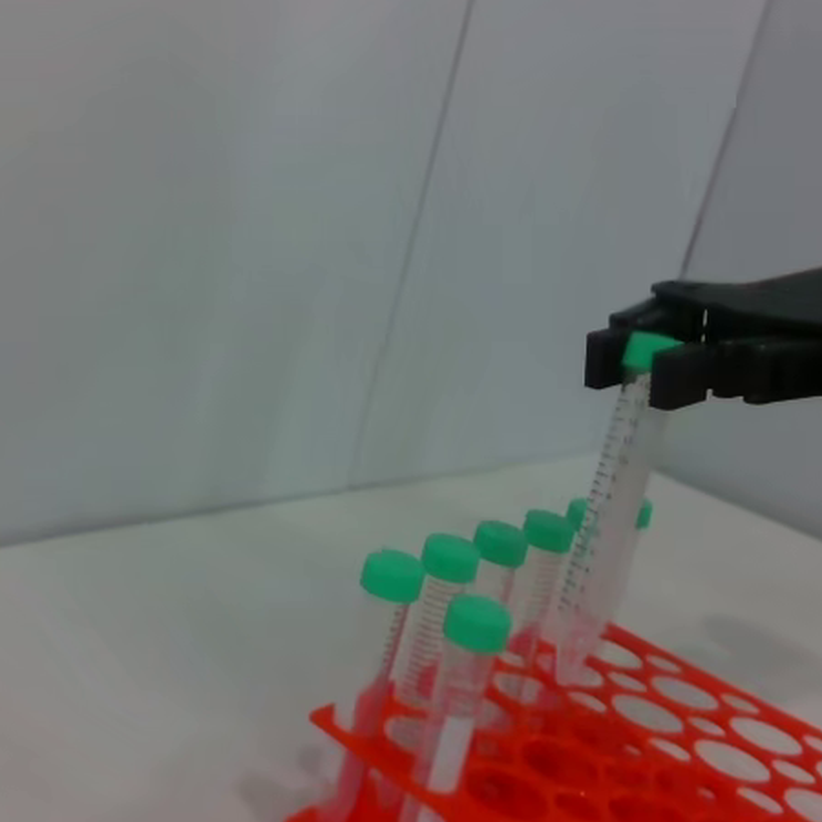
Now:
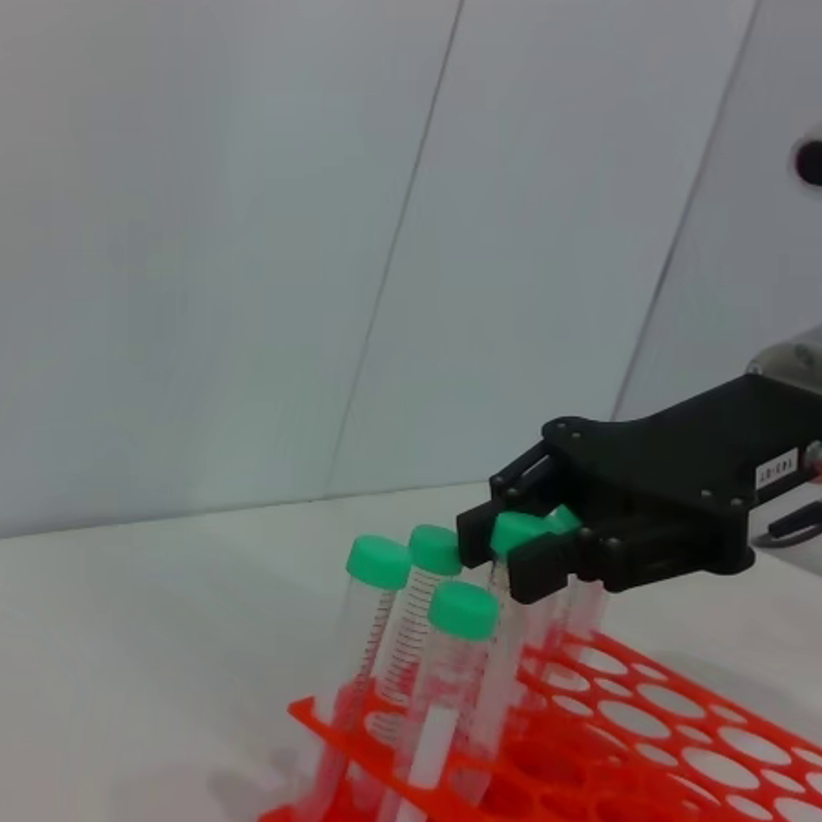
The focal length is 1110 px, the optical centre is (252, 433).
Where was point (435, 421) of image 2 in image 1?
[451, 408]
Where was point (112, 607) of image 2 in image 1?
[138, 610]
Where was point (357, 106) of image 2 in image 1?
[365, 106]
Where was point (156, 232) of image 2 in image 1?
[169, 241]
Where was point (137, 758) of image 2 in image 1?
[167, 763]
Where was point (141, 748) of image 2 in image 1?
[170, 752]
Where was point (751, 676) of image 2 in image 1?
[768, 657]
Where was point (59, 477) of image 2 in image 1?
[82, 482]
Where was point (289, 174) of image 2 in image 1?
[299, 176]
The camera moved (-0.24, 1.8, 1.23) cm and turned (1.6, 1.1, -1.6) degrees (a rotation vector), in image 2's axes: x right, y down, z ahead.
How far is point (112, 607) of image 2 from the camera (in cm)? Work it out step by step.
In image 1: (138, 610)
Lens distortion: small
Corrected for the turn = (138, 610) rotated by (-1.6, -1.1, 1.6) degrees = (110, 639)
Shift in y = 639 - 607 = 32 px
Pixels from centre = 639 - 433 = 206 px
Depth = (focal length * move down - pixels from centre * move ahead) / shift = (1110 * 1.8 - 206 * 1.23) / 32 = (1998 - 253.38) / 32 = 1744.62 / 32 = 54.5 cm
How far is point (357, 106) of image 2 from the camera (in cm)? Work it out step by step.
In image 1: (365, 106)
Lens distortion: small
Corrected for the turn = (365, 106) rotated by (-1.6, -1.1, 1.6) degrees = (351, 143)
Shift in y = 143 - 106 = 37 px
Pixels from centre = 143 - 433 = -290 px
Depth = (focal length * move down - pixels from centre * move ahead) / shift = (1110 * 1.8 - (-290) * 1.23) / 37 = (1998 - (-356.7)) / 37 = 2354.7 / 37 = 63.6 cm
